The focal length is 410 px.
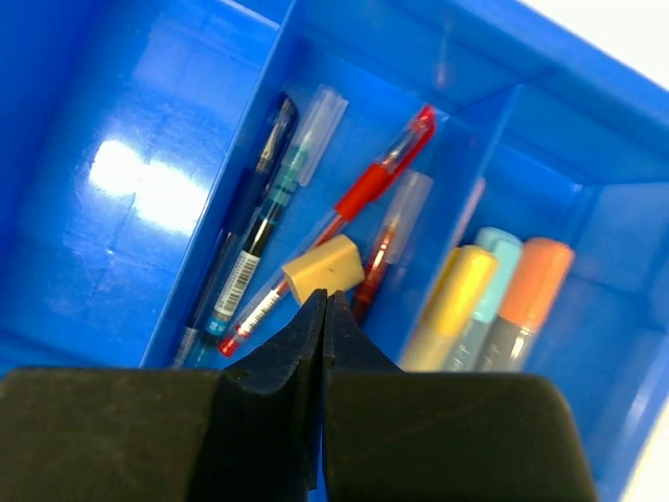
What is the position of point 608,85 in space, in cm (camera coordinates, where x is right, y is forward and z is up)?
(8.4, 12.8, 5.1)

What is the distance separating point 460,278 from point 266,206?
9.4cm

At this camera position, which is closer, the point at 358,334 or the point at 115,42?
the point at 358,334

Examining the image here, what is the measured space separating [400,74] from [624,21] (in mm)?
136

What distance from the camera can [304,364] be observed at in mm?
82

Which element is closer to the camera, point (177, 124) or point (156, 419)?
point (156, 419)

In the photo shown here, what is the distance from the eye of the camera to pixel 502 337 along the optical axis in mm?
198

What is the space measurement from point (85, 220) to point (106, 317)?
0.147ft

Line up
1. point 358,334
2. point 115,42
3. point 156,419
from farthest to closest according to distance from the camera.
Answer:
point 115,42, point 358,334, point 156,419

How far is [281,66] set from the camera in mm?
167

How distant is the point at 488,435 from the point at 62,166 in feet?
0.669

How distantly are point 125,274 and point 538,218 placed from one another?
0.671 feet

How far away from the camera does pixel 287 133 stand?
0.607ft

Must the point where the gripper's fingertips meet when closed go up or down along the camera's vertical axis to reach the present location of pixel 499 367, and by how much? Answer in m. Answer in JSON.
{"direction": "down", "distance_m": 0.039}

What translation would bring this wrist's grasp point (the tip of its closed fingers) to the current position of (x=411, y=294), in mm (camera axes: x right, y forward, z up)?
(33, 15, 1)

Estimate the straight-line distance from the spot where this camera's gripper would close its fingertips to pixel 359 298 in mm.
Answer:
49

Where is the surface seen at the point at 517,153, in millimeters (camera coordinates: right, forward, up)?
(89, 208, 48)

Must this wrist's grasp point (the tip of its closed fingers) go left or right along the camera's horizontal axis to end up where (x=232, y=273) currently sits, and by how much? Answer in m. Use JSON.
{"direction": "left", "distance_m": 0.045}

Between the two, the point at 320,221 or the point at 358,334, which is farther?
the point at 320,221

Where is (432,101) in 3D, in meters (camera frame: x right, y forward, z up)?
(0.042, 0.194, 0.069)

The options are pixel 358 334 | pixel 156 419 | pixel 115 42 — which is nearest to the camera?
pixel 156 419

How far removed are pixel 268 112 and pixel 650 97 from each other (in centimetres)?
13.9

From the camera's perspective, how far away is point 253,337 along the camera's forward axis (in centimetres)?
19.9

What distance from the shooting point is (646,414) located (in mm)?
151

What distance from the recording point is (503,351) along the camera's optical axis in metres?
0.197

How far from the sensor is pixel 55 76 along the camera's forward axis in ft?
0.564

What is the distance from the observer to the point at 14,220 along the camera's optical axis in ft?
0.576
